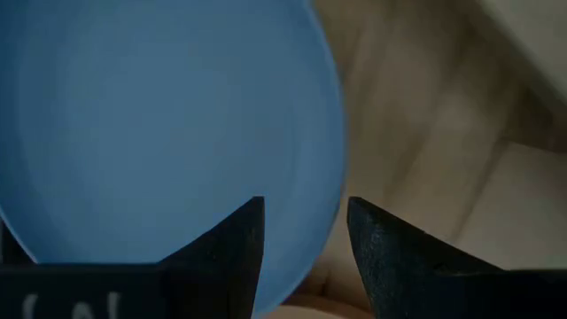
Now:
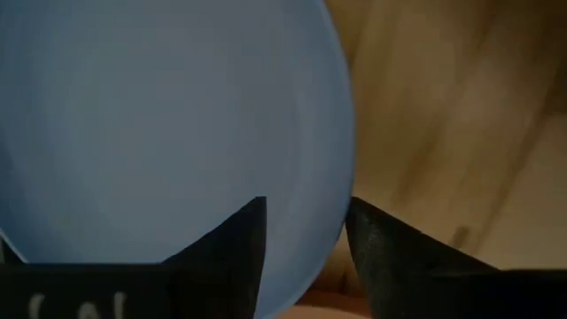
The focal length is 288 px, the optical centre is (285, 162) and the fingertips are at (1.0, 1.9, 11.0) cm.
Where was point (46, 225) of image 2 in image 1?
[50, 221]
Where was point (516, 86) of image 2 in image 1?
[486, 106]
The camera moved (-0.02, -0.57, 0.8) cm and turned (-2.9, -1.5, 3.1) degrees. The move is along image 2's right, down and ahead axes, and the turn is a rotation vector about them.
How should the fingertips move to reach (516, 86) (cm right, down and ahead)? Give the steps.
Same point in image 1: (486, 106)
Lens distortion: small
Without the rotation = (486, 106) rotated by (2.9, 1.5, -3.1) degrees = (496, 78)
Disparity in x = 496 - 516 = -20 px
Pixels from centre = 496 - 285 = 211 px
Depth = (focal length · move right - pixels from centre · move ahead) / disparity = (288 · (-0.02) - 211 · 0.8) / (-20) = (-5.76 - 168.8) / (-20) = -174.56 / (-20) = 8.7 cm
Right of the camera = (x - centre x) · depth / focal length = (516 - 285) · 8.7 / 288 = 7.0 cm
Down from the camera = (y - centre y) · depth / focal length = (86 - 162) · 8.7 / 288 = -2.3 cm
From the fingertips = (right, down, depth) - fingertips = (7.0, -2.3, 8.7) - (1.0, 1.9, 11.0) = (6.0, -4.2, -2.3) cm
Would the fingertips close on that exact spot? no
